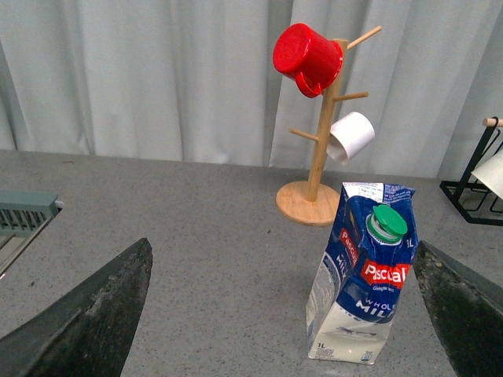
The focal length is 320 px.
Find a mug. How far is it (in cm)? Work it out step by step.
Pixel: (306, 56)
Endpoints: (282, 33), (333, 81)
Size in the image = sqrt((333 - 282)^2 + (81 - 33)^2) = 70 px
True size: about 9.4 cm
Depth = focal length * true size / size in the image = 320 * 9.4 / 70 = 43.0 cm
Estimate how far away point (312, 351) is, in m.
0.351
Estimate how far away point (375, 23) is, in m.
0.543
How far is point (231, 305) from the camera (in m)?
0.411
